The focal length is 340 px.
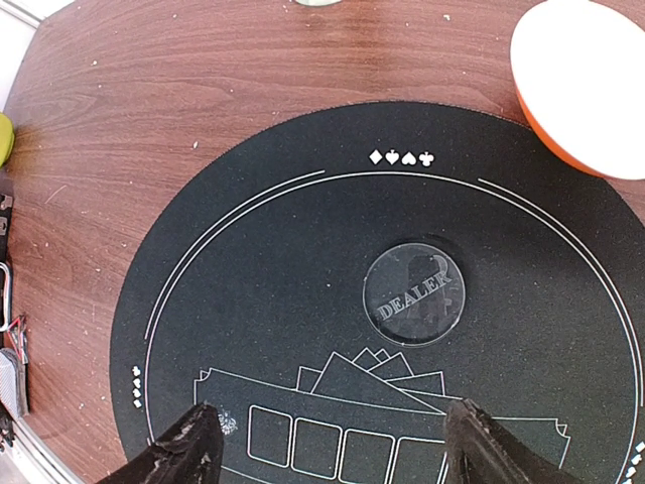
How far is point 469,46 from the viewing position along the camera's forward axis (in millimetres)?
206

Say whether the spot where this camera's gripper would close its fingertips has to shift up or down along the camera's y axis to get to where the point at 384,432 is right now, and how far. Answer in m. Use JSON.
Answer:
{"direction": "down", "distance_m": 0.070}

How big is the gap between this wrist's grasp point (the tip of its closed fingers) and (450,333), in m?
0.12

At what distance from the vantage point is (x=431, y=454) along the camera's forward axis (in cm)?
18.5

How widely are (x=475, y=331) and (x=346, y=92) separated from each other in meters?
0.18

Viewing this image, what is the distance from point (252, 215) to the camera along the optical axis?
236mm

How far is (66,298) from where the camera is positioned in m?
0.30

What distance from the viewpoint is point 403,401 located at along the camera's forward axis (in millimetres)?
195

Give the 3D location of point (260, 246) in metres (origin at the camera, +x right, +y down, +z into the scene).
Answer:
(-0.046, 0.005, 0.232)

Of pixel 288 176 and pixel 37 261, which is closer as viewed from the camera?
pixel 288 176

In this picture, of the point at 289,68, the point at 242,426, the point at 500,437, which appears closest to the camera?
the point at 500,437

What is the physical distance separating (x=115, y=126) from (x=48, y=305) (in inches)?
8.80

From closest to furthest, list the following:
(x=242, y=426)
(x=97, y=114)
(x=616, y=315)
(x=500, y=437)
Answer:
(x=500, y=437) → (x=616, y=315) → (x=242, y=426) → (x=97, y=114)

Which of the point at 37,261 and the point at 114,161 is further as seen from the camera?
the point at 37,261

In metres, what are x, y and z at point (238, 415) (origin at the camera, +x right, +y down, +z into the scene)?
(-0.066, 0.130, 0.224)

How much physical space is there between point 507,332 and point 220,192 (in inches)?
8.61

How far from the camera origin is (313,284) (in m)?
0.22

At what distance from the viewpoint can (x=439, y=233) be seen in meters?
0.20

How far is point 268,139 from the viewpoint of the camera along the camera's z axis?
239 millimetres

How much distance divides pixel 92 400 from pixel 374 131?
373 mm

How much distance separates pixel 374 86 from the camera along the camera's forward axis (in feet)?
0.73

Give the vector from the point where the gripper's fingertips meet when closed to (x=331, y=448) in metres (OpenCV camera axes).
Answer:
(0.001, 0.087, 0.112)

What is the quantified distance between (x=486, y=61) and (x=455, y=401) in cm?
23.0

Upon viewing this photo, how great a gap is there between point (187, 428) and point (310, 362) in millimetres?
144

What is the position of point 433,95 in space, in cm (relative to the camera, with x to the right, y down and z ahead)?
(7.2, -9.7, 21.1)

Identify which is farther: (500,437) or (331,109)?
(331,109)

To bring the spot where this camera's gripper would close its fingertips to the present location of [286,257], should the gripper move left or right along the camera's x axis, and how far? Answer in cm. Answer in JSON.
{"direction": "left", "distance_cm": 2.8}
